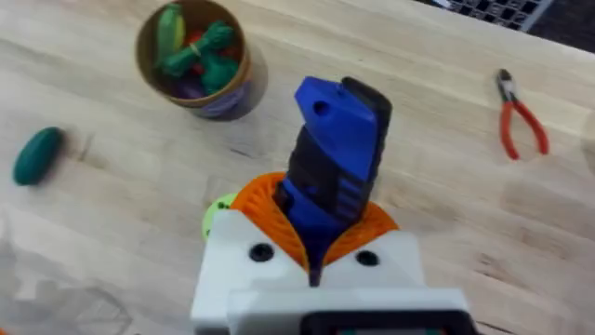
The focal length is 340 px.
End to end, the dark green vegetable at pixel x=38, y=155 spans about 9.1 centimetres.
